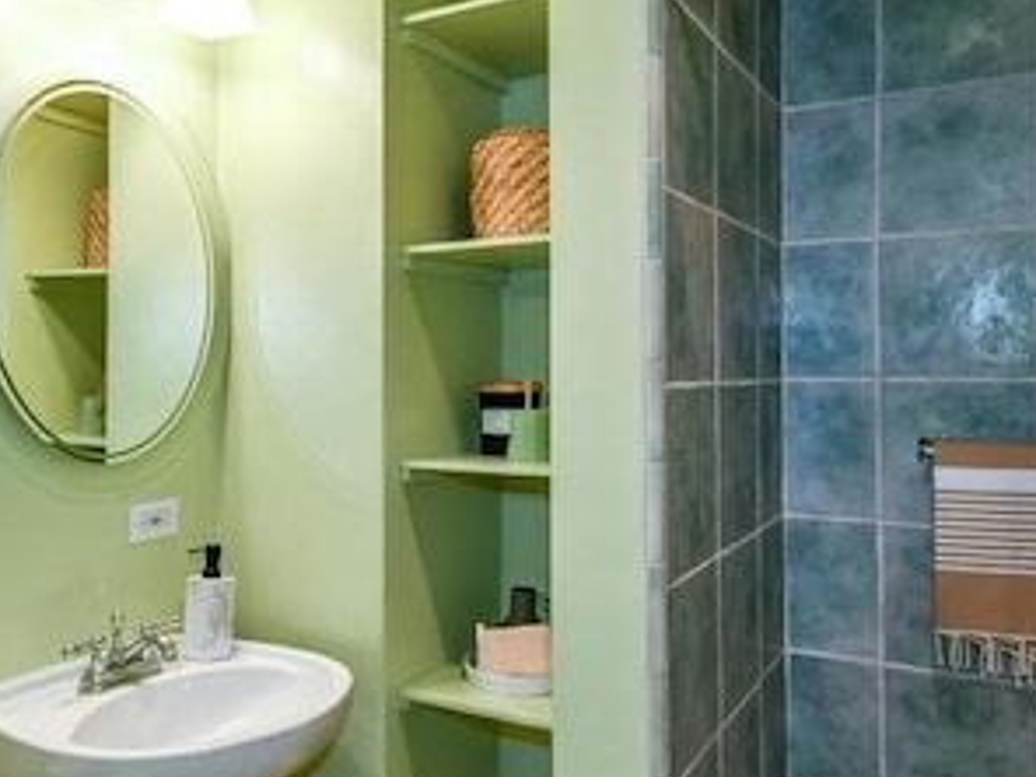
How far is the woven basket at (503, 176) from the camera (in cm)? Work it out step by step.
Edge pixels: (509, 127), (509, 239)
Physical size ≈ 20.2 cm
Apparent size = 239 - 127 = 112 px
Focal length ≈ 950 px
Depth = focal length * physical size / apparent size = 950 * 20.2 / 112 = 171.3 cm
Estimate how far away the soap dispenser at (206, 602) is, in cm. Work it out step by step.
Edge pixels: (217, 543), (204, 662)
Physical size ≈ 21.3 cm
Apparent size = sqrt((217 - 204)^2 + (662 - 543)^2) = 120 px
Depth = focal length * physical size / apparent size = 950 * 21.3 / 120 = 168.6 cm
